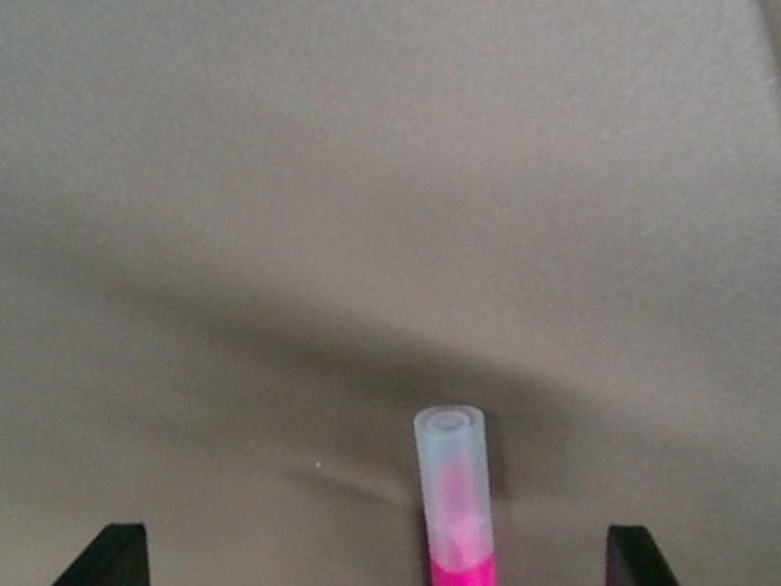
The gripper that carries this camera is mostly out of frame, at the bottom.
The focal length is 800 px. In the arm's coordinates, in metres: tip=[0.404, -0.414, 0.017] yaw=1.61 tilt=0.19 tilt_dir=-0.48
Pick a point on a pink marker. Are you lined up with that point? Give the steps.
Pink marker: at (451, 431)
Spot straight below the gripper: (395, 507)
Error right in the picture ≈ 0.014 m
Error up in the picture ≈ 0.024 m
Picture right, in the arm's axes = (cos(yaw), sin(yaw)) = (cos(1.61), sin(1.61)) = (-0.039, 0.999)
Picture up, in the arm's axes = (-sin(yaw), cos(yaw)) = (-0.999, -0.039)
Move = error right × picture right + error up × picture up = 0.014 × (-0.039, 0.999) + 0.024 × (-0.999, -0.039) = (-0.025, 0.013) m
Target = tip + move = (0.404, -0.414) + (-0.025, 0.013) = (0.379, -0.401) m
Distance to move = √((-0.025)² + 0.013²) = 0.028 m
Lined up (within 0.02 m)? 0.028 ≥ 0.02, so no
